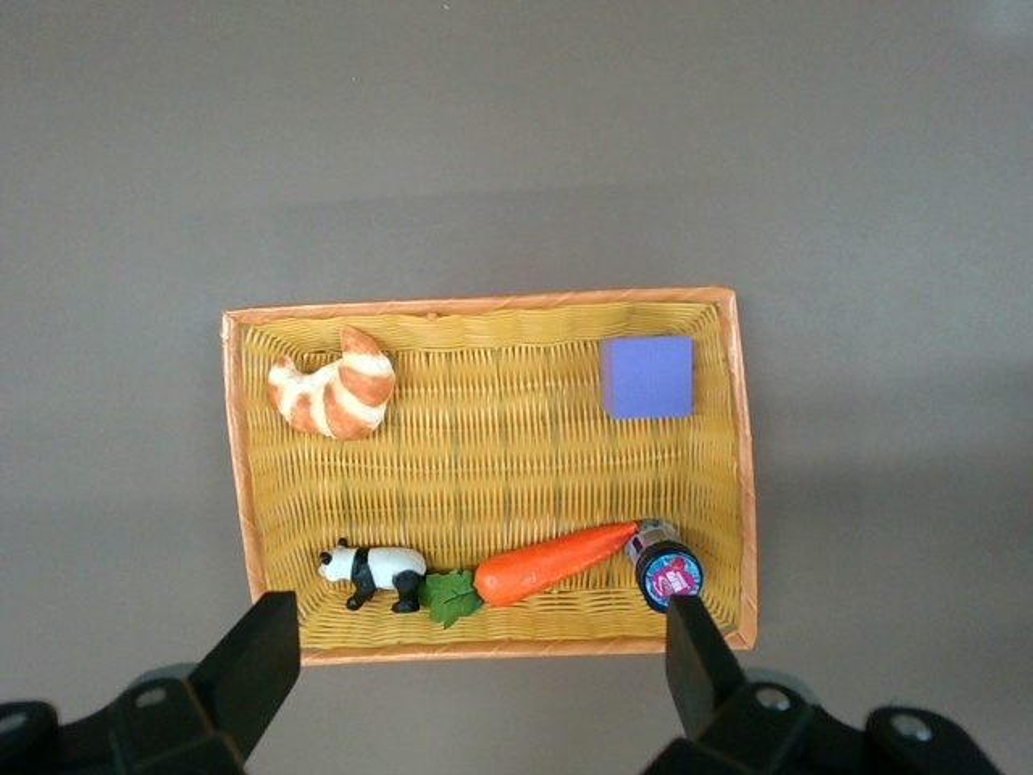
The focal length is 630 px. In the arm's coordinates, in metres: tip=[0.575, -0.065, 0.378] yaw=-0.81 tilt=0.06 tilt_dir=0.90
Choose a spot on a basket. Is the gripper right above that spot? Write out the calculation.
Basket: pixel (496, 452)
Spot straight below the gripper: (514, 453)
Gap right in the picture ≈ -0.016 m
Gap up in the picture ≈ 0.001 m
Picture right, in the arm's axes = (cos(yaw), sin(yaw)) = (cos(-0.81), sin(-0.81)) = (0.689, -0.724)
Picture up, in the arm's axes = (-sin(yaw), cos(yaw)) = (0.724, 0.689)
Move = gap right * picture right + gap up * picture up = -0.016 * (0.689, -0.724) + 0.001 * (0.724, 0.689) = (-0.010, 0.012) m
New position = tip + move = (0.575, -0.065) + (-0.010, 0.012) = (0.565, -0.053) m
Distance to move = sqrt((-0.010)^2 + 0.012^2) = 0.016 m
Lined up (within 0.02 m)? 0.016 < 0.02, so yes
